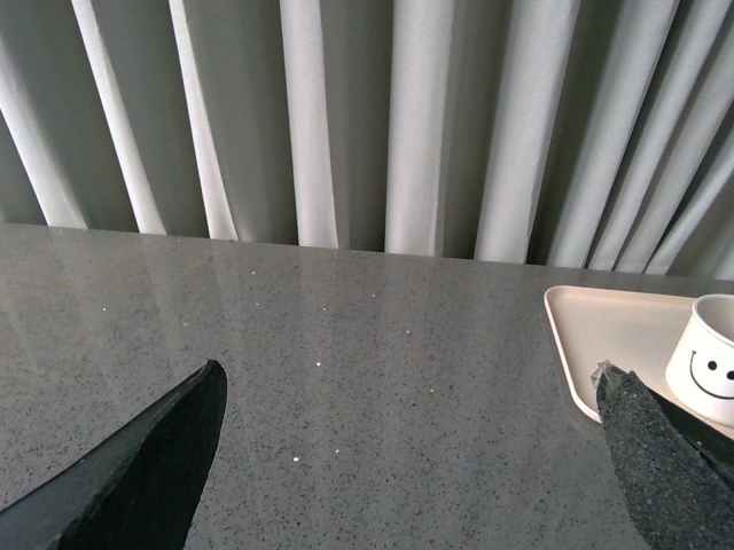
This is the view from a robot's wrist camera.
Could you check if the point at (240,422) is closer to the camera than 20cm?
No.
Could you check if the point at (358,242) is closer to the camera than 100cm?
Yes.
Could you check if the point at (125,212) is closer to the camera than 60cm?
No.
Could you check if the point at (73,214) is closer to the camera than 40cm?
No.
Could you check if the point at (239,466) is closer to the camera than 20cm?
No.
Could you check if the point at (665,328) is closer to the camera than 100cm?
Yes.
